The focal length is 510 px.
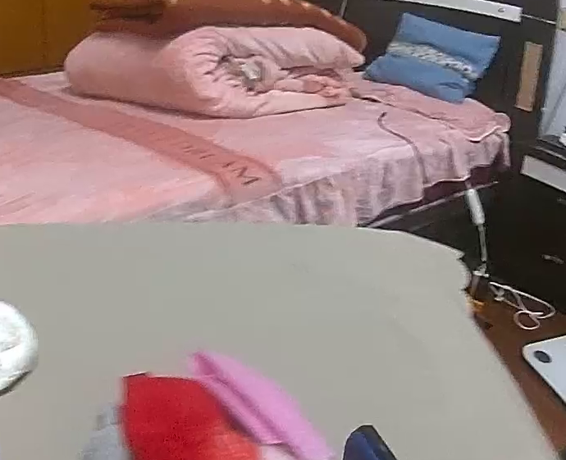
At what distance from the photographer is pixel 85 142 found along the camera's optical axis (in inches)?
36.98

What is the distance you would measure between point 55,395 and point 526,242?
1569mm

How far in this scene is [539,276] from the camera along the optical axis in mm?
1498

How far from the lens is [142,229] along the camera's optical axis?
0.451 m

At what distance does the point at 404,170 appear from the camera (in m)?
1.212

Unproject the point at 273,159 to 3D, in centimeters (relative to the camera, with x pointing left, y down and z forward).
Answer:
(1.5, -13.4, 95.4)

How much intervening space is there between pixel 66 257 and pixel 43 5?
3.088 metres

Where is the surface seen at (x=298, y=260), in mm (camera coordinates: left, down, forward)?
(-14, 26, 442)

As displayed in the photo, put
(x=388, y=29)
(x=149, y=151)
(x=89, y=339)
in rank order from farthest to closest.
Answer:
1. (x=388, y=29)
2. (x=149, y=151)
3. (x=89, y=339)

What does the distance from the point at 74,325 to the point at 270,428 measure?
0.173 meters

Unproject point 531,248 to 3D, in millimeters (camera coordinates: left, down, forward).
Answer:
(-821, 32, 1503)

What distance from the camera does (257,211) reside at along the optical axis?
2.889 feet

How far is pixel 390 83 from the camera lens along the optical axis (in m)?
1.779

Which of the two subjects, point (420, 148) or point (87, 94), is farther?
point (87, 94)

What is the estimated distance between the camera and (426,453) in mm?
260

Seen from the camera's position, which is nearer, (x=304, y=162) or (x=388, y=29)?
(x=304, y=162)

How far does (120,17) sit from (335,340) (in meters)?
1.153

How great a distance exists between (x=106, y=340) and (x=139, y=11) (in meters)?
1.028

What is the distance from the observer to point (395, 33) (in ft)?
6.548

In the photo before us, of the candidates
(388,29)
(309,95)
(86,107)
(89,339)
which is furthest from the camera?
(388,29)

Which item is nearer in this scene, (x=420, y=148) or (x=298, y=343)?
(x=298, y=343)

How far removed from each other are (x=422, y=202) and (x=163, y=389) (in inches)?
47.96

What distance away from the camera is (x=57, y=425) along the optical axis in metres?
0.237
